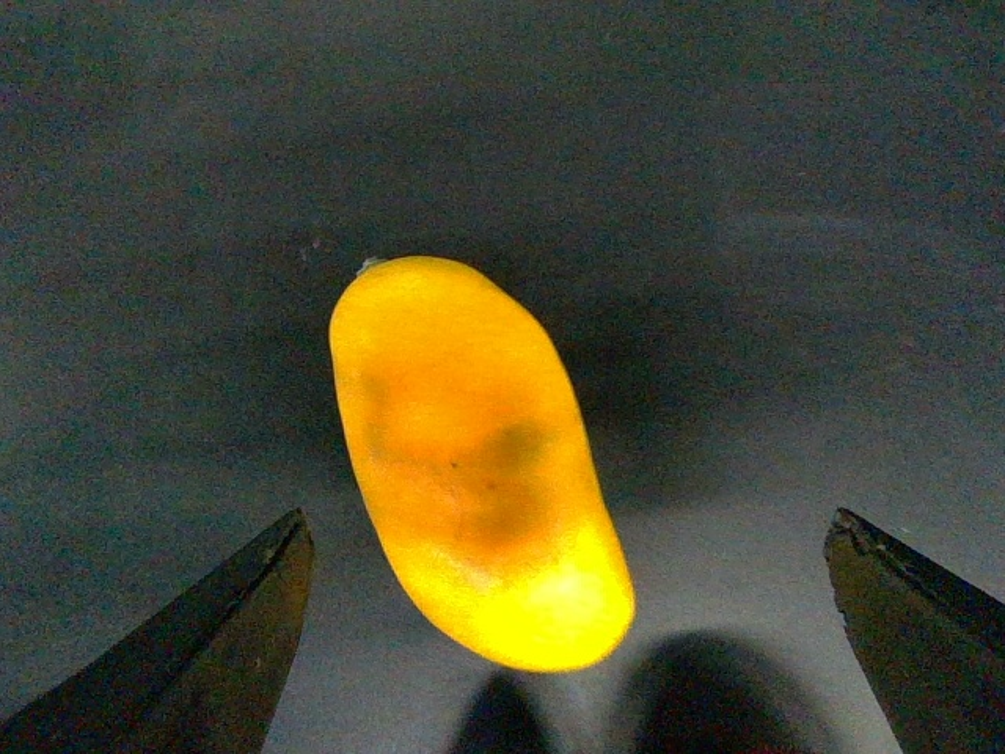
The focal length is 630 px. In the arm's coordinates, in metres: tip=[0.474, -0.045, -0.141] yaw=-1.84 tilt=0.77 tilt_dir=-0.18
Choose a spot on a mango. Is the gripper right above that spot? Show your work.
Mango: pixel (471, 454)
Where the gripper would land: (551, 529)
Gap right in the picture ≈ -0.019 m
Gap up in the picture ≈ 0.017 m
Picture right, in the arm's axes = (cos(yaw), sin(yaw)) = (cos(-1.84), sin(-1.84)) = (-0.266, -0.964)
Picture up, in the arm's axes = (-sin(yaw), cos(yaw)) = (0.964, -0.266)
Move = gap right · picture right + gap up · picture up = -0.019 · (-0.266, -0.964) + 0.017 · (0.964, -0.266) = (0.021, 0.014) m
Goal = tip + move = (0.474, -0.045) + (0.021, 0.014) = (0.495, -0.031) m
Distance to move = √(0.021² + 0.014²) = 0.025 m
Lined up (within 0.02 m)? 0.025 ≥ 0.02, so no
